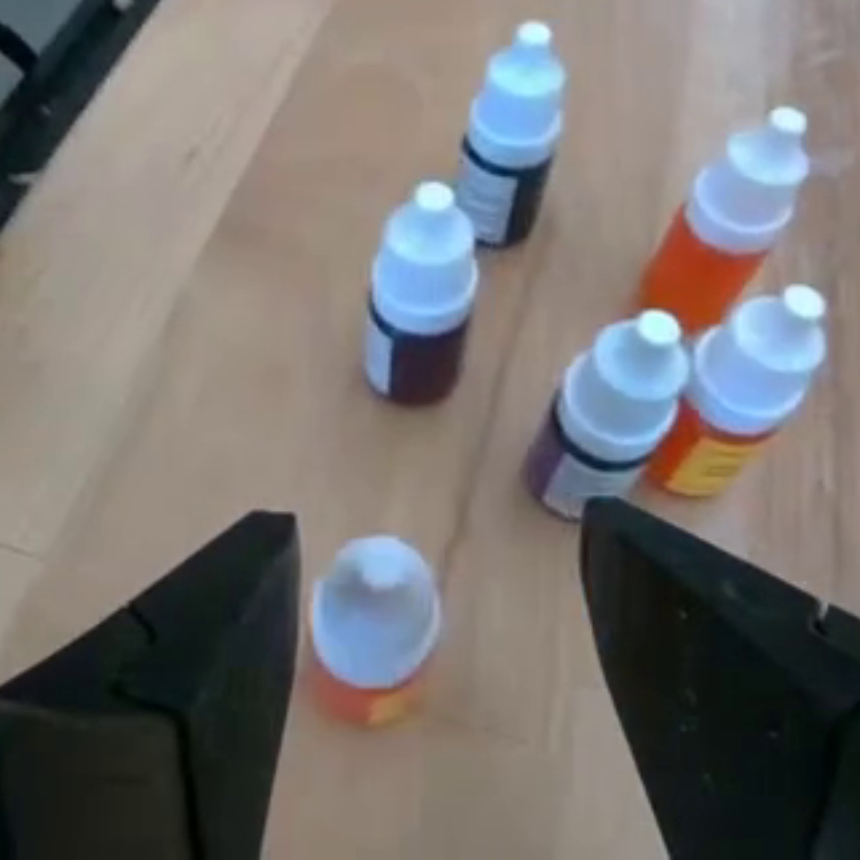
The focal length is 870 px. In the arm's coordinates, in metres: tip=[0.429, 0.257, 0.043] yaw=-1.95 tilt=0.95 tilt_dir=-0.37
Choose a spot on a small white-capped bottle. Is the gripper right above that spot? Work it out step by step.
Small white-capped bottle: pixel (507, 140)
Where the gripper would land: (425, 639)
Offset right in the picture ~ 0.017 m
Offset up in the picture ~ 0.085 m
Picture right, in the arm's axes = (cos(yaw), sin(yaw)) = (cos(-1.95), sin(-1.95)) = (-0.370, -0.929)
Picture up, in the arm's axes = (-sin(yaw), cos(yaw)) = (0.929, -0.370)
Move = offset right * picture right + offset up * picture up = 0.017 * (-0.370, -0.929) + 0.085 * (0.929, -0.370) = (0.073, -0.047) m
Target = tip + move = (0.429, 0.257) + (0.073, -0.047) = (0.502, 0.210) m
Distance to move = sqrt(0.073**2 + (-0.047)**2) = 0.087 m
Lined up (within 0.02 m)? 0.087 >= 0.02, so no
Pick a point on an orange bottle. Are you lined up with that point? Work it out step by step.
Orange bottle: pixel (735, 215)
Where the gripper would land: (425, 639)
Offset right in the picture ~ 0.055 m
Offset up in the picture ~ 0.066 m
Picture right, in the arm's axes = (cos(yaw), sin(yaw)) = (cos(-1.95), sin(-1.95)) = (-0.370, -0.929)
Picture up, in the arm's axes = (-sin(yaw), cos(yaw)) = (0.929, -0.370)
Move = offset right * picture right + offset up * picture up = 0.055 * (-0.370, -0.929) + 0.066 * (0.929, -0.370) = (0.041, -0.076) m
Target = tip + move = (0.429, 0.257) + (0.041, -0.076) = (0.470, 0.181) m
Distance to move = sqrt(0.041**2 + (-0.076)**2) = 0.086 m
Lined up (within 0.02 m)? 0.086 >= 0.02, so no
